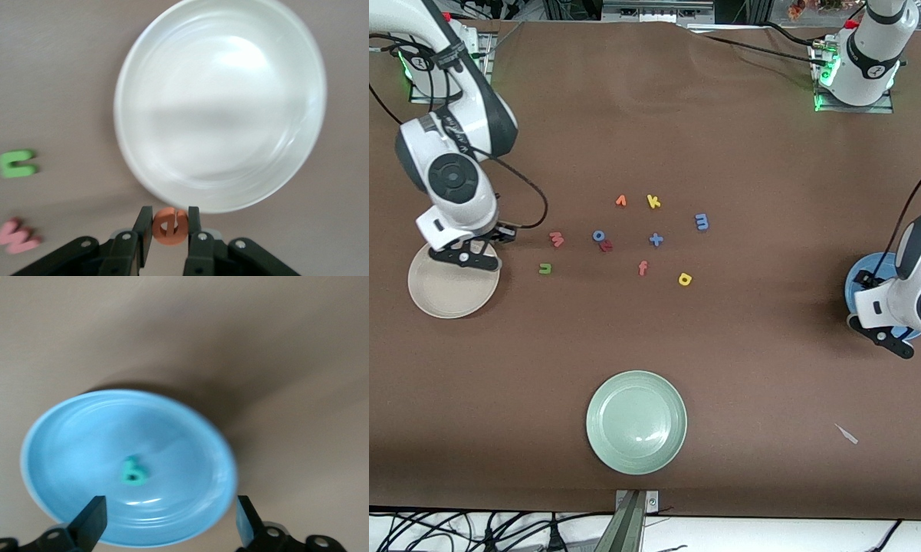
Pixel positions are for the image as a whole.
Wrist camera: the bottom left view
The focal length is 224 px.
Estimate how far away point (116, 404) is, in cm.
19.0
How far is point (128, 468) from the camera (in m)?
0.221
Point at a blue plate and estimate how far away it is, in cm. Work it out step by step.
Position in the image: (69, 442)
Edge pixels: (34, 424), (226, 511)
Span in the image = √((226 − 34)² + (511 − 424)²) = 211 px
Physical span ≈ 19.3 cm
Distance = focal length × physical span / span in the image = 224 × 19.3 / 211 = 20.5 cm
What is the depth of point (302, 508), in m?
0.266
